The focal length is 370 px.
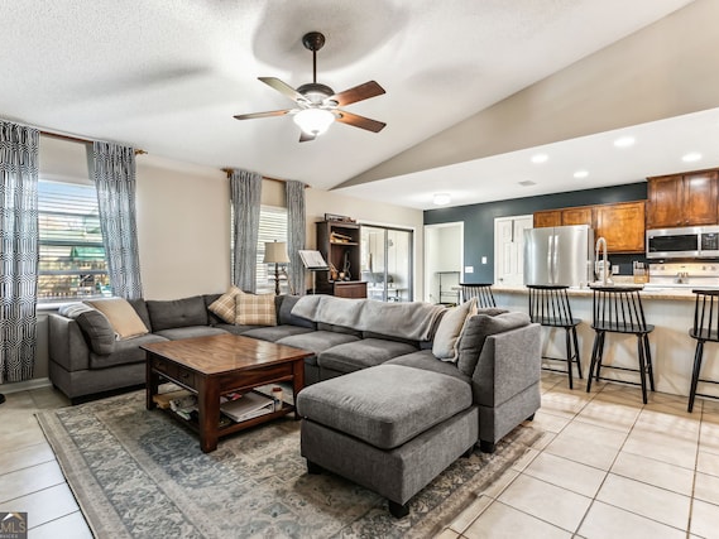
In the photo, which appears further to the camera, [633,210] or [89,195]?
[633,210]

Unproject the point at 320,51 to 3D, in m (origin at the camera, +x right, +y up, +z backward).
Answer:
(-0.34, 1.85, -3.15)

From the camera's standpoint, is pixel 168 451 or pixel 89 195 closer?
pixel 168 451

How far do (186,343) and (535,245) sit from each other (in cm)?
530

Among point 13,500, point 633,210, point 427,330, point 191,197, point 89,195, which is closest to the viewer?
point 13,500

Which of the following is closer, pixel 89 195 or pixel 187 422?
pixel 187 422

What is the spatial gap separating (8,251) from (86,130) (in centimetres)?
137

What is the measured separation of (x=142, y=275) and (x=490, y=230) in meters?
5.95

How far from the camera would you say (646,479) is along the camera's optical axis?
2.09 meters

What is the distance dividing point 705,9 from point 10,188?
248 inches

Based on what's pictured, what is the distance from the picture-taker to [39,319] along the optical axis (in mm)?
3616

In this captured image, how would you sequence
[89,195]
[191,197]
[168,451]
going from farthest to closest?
[191,197] → [89,195] → [168,451]

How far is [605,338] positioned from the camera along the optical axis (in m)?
3.71

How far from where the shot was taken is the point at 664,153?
14.3 ft

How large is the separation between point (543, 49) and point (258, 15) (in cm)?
266

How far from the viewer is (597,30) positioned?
11.3 ft

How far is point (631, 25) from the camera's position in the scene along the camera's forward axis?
3443mm

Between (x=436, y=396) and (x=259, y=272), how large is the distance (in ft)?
13.4

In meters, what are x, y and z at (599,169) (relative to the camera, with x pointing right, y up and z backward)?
(3.18, 1.33, -5.03)

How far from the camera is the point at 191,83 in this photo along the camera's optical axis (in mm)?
3272

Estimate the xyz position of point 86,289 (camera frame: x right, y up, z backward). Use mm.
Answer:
(-2967, -219, -3978)

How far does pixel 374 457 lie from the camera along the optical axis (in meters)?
1.76

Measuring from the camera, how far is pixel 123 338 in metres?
3.49
